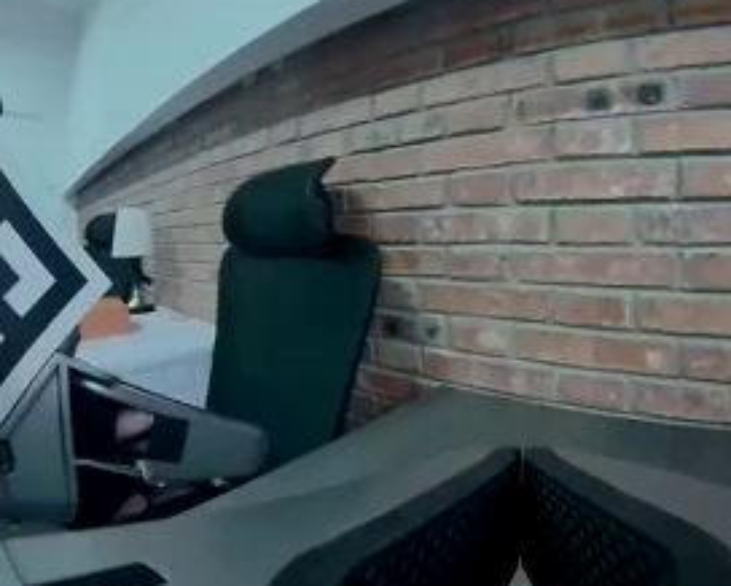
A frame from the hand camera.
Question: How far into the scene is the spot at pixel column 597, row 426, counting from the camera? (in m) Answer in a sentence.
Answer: The spot at pixel column 597, row 426 appears at a camera distance of 0.454 m.

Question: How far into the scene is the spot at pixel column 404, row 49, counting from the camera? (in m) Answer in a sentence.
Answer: The spot at pixel column 404, row 49 appears at a camera distance of 0.673 m.

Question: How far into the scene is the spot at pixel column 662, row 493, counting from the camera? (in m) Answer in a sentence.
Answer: The spot at pixel column 662, row 493 appears at a camera distance of 0.068 m.

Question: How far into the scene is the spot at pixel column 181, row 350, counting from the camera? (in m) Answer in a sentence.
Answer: The spot at pixel column 181, row 350 appears at a camera distance of 1.061 m.

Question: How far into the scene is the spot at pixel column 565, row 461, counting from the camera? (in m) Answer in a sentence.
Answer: The spot at pixel column 565, row 461 appears at a camera distance of 0.091 m.

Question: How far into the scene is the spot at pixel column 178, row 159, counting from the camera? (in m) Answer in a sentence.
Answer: The spot at pixel column 178, row 159 appears at a camera distance of 1.487 m.

